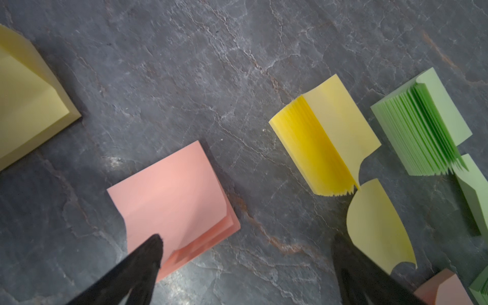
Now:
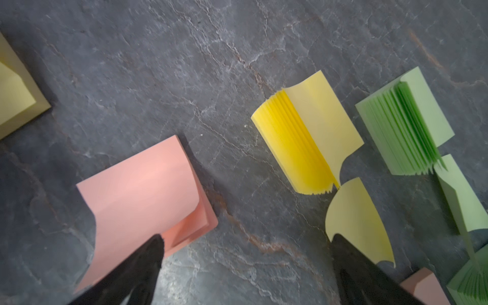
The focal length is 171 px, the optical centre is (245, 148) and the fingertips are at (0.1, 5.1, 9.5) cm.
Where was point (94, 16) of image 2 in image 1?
[119, 29]
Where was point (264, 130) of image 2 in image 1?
[282, 134]
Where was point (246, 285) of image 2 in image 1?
[268, 287]
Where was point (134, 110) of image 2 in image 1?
[157, 117]
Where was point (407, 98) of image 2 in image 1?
[424, 98]
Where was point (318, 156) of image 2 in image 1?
[336, 158]
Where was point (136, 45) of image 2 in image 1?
[158, 55]
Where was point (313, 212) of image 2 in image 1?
[332, 214]
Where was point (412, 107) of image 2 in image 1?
[429, 108]
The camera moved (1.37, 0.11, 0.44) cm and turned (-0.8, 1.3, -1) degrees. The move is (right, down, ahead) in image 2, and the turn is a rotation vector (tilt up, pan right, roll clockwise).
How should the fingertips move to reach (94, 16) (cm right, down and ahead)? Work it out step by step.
In image 1: (119, 29)
Lens distortion: small
Without the rotation = (119, 29) rotated by (0.8, -1.3, 1) degrees = (114, 21)
Shift in x = 114 - 94 = 20 px
Pixels from centre = 114 - 245 = -131 px
Depth = (focal length * move right - pixels from centre * move ahead) / shift = (171 * 1.37 - (-131) * 0.44) / 20 = (234.27 - (-57.64)) / 20 = 291.91 / 20 = 14.6 cm
Right of the camera: about -12.9 cm
Down from the camera: about -10.5 cm
From the fingertips = (right, down, depth) - fingertips = (-12.9, -10.5, 14.6) - (0.1, 5.1, 9.5) = (-13.0, -15.6, 5.1) cm
Would the fingertips close on that exact spot? no
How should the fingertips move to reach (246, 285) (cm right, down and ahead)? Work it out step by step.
In image 1: (268, 287)
Lens distortion: small
Without the rotation = (268, 287) rotated by (0.8, -1.3, 1) degrees = (261, 283)
Shift in x = 261 - 246 = 15 px
Pixels from centre = 261 - 245 = 16 px
Depth = (focal length * move right - pixels from centre * move ahead) / shift = (171 * 1.37 - 16 * 0.44) / 15 = (234.27 - 7.04) / 15 = 227.23 / 15 = 15.1 cm
Right of the camera: about 0.1 cm
Down from the camera: about 11.3 cm
From the fingertips = (right, down, depth) - fingertips = (0.1, 11.3, 15.1) - (0.1, 5.1, 9.5) = (0.0, 6.2, 5.6) cm
Would the fingertips close on that exact spot? no
